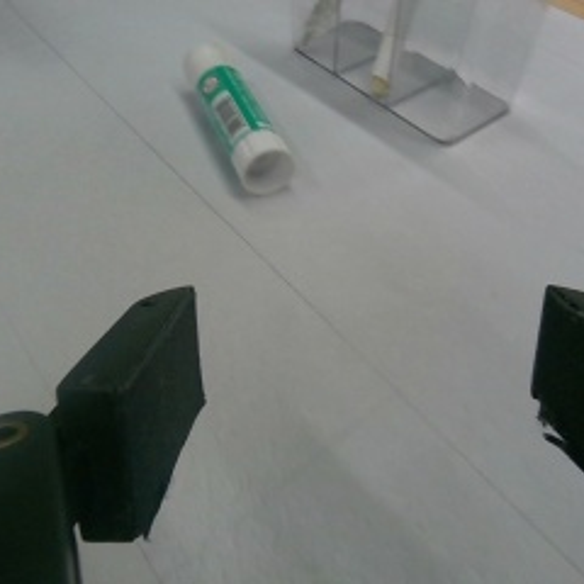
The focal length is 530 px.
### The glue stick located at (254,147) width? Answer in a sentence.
The real-world width of the glue stick located at (254,147) is close to 2.3 centimetres.

